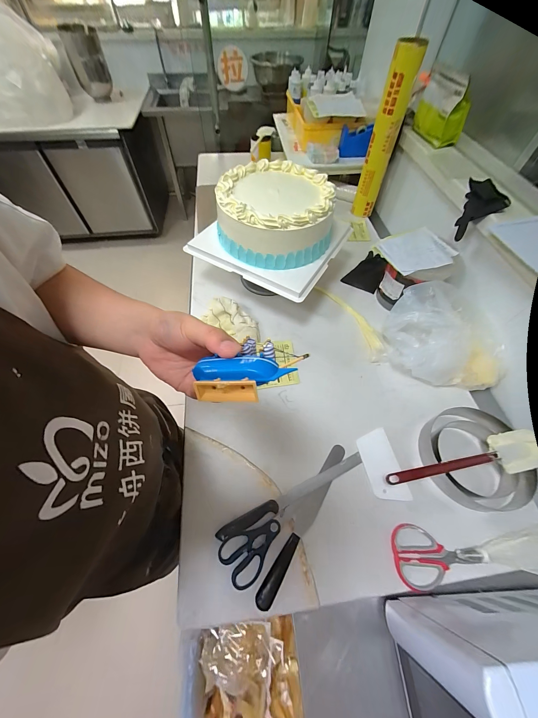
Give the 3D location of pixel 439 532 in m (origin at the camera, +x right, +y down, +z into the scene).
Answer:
(0.329, 0.333, 0.497)

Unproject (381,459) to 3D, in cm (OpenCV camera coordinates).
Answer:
(24.3, 21.7, 56.0)

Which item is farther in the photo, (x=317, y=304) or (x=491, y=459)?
(x=317, y=304)

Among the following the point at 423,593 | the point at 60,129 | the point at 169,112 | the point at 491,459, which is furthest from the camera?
the point at 169,112

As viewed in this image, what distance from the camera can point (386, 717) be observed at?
0.392m

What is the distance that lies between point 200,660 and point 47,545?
671 millimetres

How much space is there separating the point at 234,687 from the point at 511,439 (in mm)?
812

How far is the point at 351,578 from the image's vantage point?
18.02 inches

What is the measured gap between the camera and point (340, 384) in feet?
2.198

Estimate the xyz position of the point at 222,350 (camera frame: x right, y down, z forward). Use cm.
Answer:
(-3.9, -0.7, 21.6)

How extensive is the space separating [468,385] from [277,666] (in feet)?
2.671

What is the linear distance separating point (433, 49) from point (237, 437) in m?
1.250

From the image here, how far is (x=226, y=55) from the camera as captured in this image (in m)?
1.335

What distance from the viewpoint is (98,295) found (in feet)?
1.029

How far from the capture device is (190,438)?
585 millimetres

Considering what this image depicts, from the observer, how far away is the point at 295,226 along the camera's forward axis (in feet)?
1.886

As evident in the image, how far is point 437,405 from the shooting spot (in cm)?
62.8

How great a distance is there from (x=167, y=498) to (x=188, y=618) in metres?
0.201

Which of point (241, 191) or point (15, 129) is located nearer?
point (241, 191)

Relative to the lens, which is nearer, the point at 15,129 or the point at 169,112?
the point at 15,129

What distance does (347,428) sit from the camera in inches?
23.96

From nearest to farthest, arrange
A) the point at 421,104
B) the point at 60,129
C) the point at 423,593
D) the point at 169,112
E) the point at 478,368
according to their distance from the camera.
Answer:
the point at 423,593, the point at 478,368, the point at 421,104, the point at 60,129, the point at 169,112

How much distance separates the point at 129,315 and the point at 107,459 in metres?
0.160
